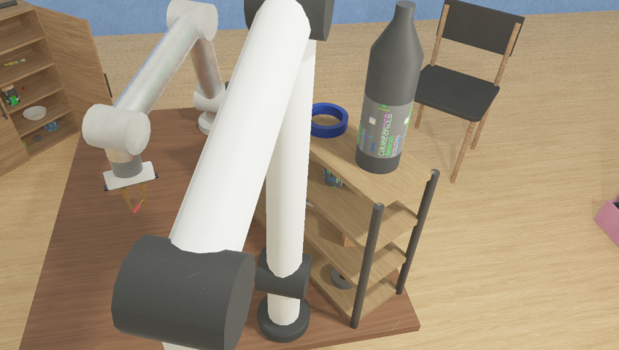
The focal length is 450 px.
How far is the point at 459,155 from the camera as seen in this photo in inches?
96.71

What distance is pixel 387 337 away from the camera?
1866mm

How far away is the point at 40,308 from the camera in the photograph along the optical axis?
1.070 metres

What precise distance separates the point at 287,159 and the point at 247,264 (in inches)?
12.36

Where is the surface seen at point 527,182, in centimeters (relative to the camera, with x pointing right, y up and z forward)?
(126.9, -4.5, 262.2)

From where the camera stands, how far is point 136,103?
1064 millimetres

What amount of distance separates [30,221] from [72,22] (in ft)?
3.322

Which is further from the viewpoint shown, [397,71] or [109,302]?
[109,302]

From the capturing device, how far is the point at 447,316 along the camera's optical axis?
1948mm

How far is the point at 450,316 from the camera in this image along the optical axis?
1.949 metres

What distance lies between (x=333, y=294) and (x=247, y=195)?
2.397ft

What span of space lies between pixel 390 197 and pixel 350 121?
0.240 meters

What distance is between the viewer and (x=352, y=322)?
1053 mm

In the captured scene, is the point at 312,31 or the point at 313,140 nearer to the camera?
the point at 312,31

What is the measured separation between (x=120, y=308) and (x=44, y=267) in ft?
3.060

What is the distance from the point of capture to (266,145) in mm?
482

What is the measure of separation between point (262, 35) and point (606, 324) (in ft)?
6.975

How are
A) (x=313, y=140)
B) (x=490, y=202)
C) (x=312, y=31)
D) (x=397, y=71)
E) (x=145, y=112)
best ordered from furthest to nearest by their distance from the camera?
(x=490, y=202), (x=145, y=112), (x=313, y=140), (x=397, y=71), (x=312, y=31)

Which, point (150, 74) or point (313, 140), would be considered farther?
point (150, 74)

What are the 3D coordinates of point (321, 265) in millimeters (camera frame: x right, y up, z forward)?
(32, -237, 1183)

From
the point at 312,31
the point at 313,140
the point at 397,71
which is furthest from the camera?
the point at 313,140

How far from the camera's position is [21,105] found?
242.9cm

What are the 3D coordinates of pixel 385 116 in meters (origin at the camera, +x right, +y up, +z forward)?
(0.130, 0.101, 0.773)
